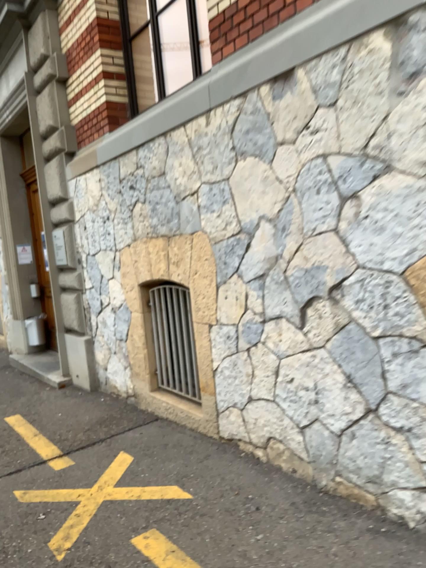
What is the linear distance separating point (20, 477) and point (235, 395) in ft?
5.25

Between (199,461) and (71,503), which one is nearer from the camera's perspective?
(71,503)

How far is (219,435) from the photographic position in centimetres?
345

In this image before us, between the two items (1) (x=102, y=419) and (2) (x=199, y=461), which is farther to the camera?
(1) (x=102, y=419)

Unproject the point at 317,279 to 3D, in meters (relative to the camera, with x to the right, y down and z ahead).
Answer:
(0.55, 0.01, 2.50)

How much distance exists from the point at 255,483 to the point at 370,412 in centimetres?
87

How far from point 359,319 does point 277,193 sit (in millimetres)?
827

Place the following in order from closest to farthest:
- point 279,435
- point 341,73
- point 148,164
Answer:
1. point 341,73
2. point 279,435
3. point 148,164

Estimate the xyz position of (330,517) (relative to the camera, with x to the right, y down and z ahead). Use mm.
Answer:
(587, 1183, 2357)

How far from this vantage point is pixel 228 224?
3070 millimetres

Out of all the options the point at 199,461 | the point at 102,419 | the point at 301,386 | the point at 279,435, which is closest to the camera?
the point at 301,386

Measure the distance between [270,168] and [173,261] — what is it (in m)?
1.32

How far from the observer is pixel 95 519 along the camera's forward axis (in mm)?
2615

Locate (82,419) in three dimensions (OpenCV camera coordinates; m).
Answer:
(-1.18, 1.28, 4.32)

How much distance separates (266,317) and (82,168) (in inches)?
113

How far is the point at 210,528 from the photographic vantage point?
2.41 metres

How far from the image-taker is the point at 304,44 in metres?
2.37

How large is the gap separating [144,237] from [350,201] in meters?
2.22

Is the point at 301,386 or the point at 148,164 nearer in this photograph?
the point at 301,386

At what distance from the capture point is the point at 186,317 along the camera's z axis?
3.80m

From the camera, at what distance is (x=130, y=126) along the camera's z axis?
3.90m

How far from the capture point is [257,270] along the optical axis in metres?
2.89

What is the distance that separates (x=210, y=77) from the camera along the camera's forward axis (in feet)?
10.0
